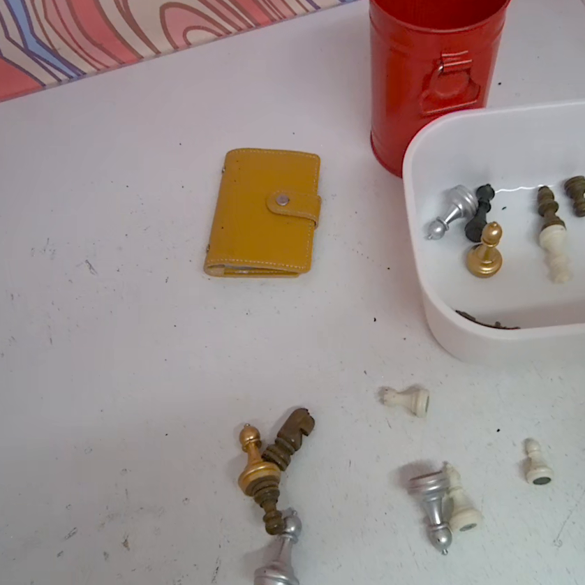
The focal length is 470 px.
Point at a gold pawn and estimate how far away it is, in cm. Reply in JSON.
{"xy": [255, 468], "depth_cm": 27.3}
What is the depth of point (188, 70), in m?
0.448
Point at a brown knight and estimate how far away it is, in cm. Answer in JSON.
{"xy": [294, 435], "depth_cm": 28.9}
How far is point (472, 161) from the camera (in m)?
0.344
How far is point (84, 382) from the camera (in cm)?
32.3
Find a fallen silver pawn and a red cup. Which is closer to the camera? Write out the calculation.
Fallen silver pawn: pixel (278, 562), depth ≈ 26.0 cm
Red cup: pixel (439, 56), depth ≈ 29.4 cm
Depths: 26.0 < 29.4
Answer: fallen silver pawn
